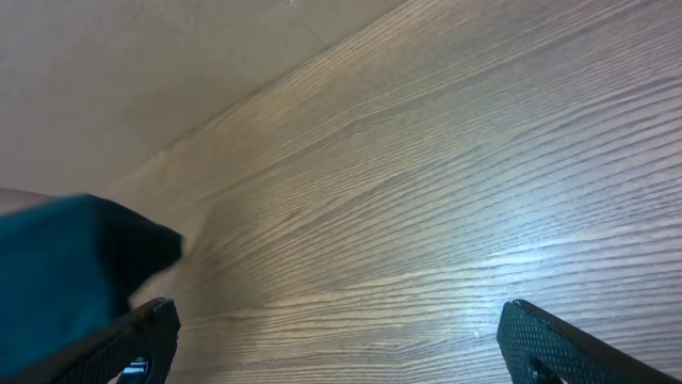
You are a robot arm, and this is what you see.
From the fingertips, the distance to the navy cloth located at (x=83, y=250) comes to 35cm.
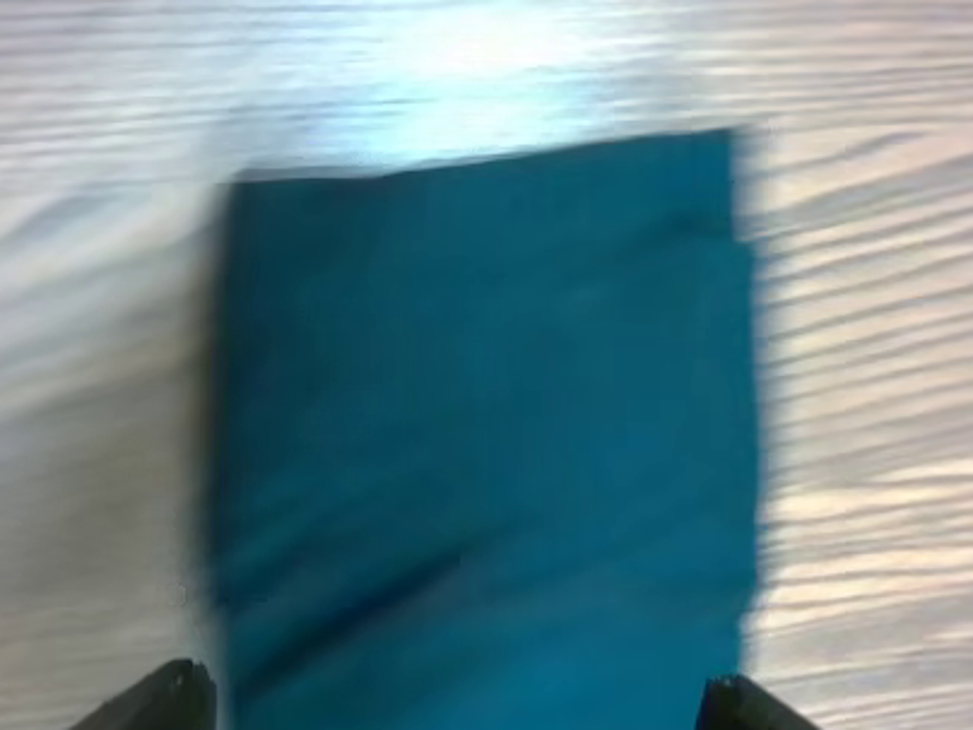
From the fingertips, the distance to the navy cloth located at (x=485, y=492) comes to 14cm.
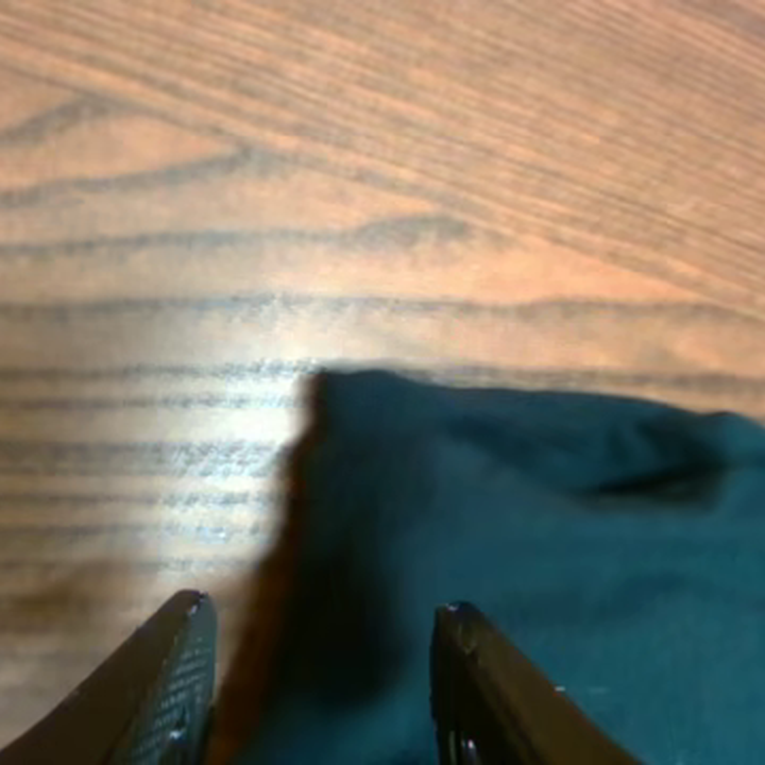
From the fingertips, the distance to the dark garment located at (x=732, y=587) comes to 13cm.
